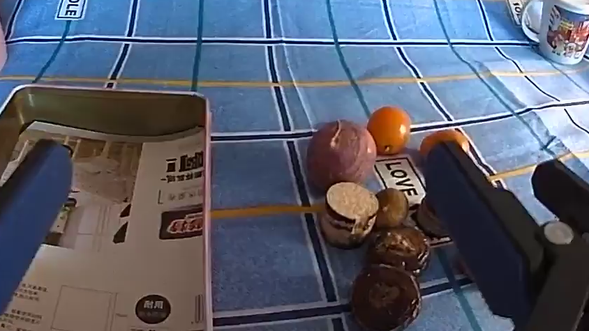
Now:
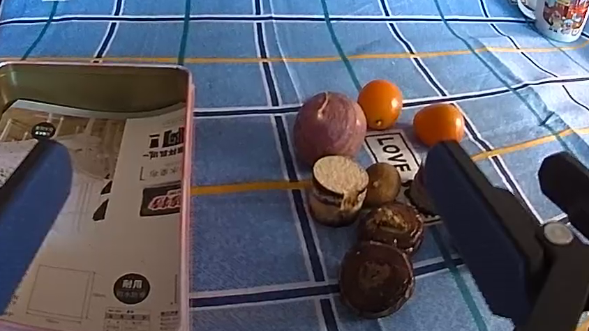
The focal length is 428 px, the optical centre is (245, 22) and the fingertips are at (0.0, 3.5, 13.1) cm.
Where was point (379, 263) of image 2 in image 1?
[388, 284]
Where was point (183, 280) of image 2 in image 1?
[208, 302]
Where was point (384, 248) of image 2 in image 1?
[393, 270]
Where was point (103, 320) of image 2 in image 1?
out of view
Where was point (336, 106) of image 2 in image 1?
[348, 134]
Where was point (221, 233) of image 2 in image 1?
[238, 255]
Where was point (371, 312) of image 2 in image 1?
[380, 330]
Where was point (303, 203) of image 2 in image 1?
[315, 226]
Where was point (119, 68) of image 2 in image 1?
[137, 94]
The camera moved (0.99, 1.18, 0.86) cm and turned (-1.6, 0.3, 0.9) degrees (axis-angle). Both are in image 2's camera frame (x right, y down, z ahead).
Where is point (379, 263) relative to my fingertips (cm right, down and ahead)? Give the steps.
Match in image 1: (388, 284)
Lens distortion: too large to triangulate
Estimated depth ≈ 17.5 cm
Right of the camera ≈ 6.4 cm
Down from the camera ≈ 11.6 cm
From the fingertips = (right, down, depth) − fingertips = (6.4, 11.6, 17.5) − (0.0, 3.5, 13.1) = (6.4, 8.1, 4.4) cm
Would closing now pinch that exact spot? no
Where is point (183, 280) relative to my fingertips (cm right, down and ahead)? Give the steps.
Match in image 1: (208, 302)
Lens distortion: too large to triangulate
Estimated depth ≈ 14.7 cm
Right of the camera ≈ -2.5 cm
Down from the camera ≈ 10.3 cm
From the fingertips = (right, down, depth) − fingertips = (-2.5, 10.3, 14.7) − (0.0, 3.5, 13.1) = (-2.5, 6.8, 1.6) cm
Would closing now pinch that exact spot? no
